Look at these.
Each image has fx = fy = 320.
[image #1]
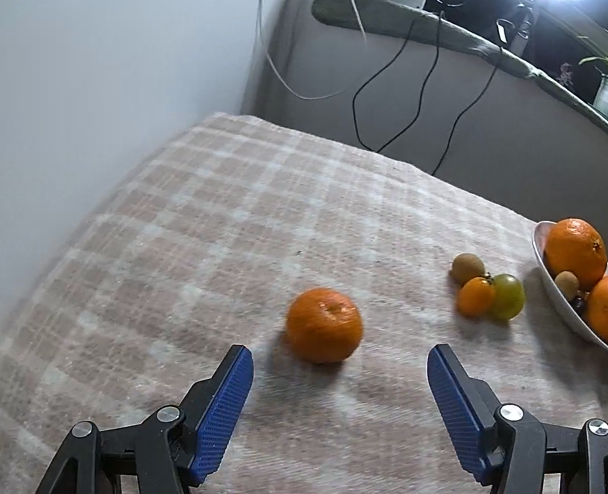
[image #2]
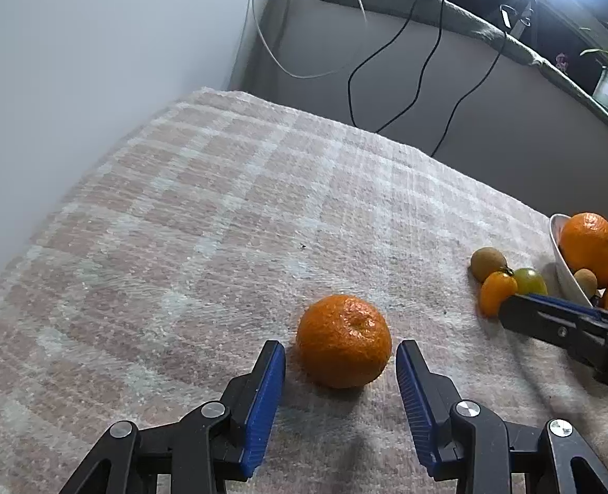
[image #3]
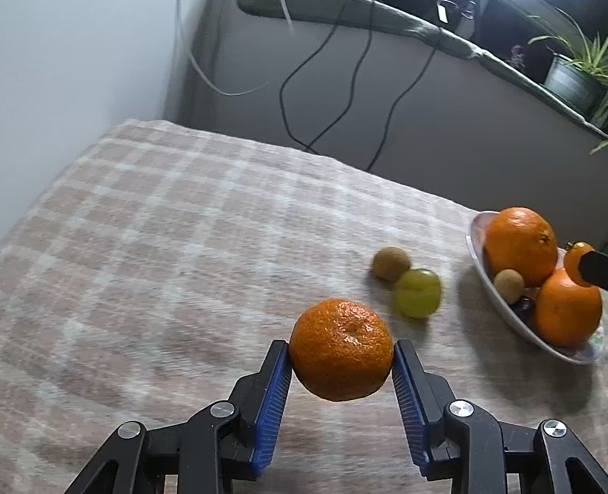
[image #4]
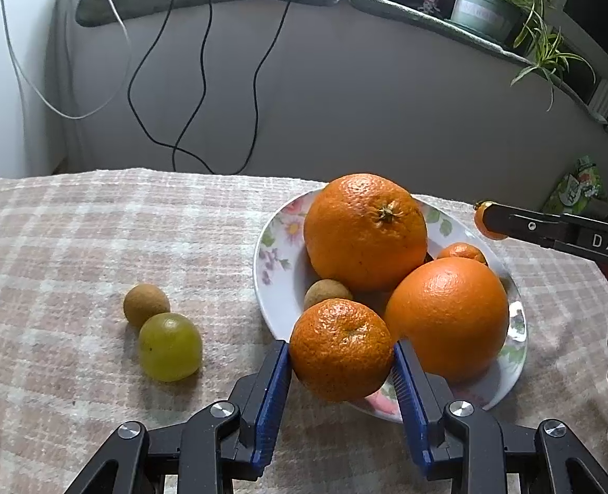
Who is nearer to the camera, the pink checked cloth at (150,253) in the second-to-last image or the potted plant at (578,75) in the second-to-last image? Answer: the pink checked cloth
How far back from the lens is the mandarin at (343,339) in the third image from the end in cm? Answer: roughly 11.5 centimetres
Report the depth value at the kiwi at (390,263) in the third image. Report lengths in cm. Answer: roughly 21.5 centimetres
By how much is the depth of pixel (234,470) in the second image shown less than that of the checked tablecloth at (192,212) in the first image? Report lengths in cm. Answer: 16.3 centimetres
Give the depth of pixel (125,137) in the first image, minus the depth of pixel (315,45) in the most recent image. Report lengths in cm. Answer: -19.0 centimetres
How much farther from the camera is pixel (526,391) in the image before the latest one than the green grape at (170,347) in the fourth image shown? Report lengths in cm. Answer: 4.3 centimetres
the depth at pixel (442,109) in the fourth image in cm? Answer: roughly 53.3 centimetres
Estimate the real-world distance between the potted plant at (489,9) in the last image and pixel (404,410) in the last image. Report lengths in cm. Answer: roughly 70.0 centimetres
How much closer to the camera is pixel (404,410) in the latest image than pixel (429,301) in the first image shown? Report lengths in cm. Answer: 12.3 centimetres
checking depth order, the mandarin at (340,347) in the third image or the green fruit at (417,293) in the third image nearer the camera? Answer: the mandarin
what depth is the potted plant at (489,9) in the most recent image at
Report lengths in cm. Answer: roughly 42.0 centimetres
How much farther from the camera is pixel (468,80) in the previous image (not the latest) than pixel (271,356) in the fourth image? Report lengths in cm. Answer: 37.2 centimetres
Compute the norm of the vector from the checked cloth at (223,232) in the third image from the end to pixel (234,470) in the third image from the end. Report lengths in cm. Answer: roughly 13.1 centimetres
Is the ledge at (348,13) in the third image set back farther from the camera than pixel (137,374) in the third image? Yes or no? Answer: yes
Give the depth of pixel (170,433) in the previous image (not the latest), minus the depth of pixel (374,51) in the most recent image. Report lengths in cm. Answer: -37.9 centimetres
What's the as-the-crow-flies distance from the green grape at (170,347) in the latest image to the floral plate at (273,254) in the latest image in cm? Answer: roughly 7.9 centimetres
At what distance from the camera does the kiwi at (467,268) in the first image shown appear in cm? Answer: roughly 21.9 centimetres
